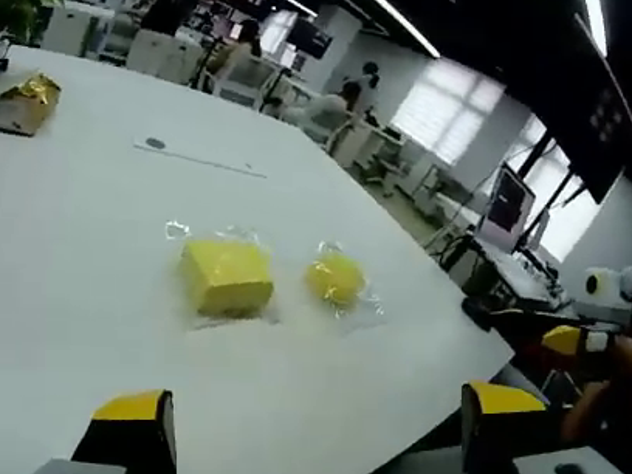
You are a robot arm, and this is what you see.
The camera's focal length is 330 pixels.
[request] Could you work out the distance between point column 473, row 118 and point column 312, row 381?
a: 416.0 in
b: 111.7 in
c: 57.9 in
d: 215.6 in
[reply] d
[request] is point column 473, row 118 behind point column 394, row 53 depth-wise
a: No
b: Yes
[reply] a
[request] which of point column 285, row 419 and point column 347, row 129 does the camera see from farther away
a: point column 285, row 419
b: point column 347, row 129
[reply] b
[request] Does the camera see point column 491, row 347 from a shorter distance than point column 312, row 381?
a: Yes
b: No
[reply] b
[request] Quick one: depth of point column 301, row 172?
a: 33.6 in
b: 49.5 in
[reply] a
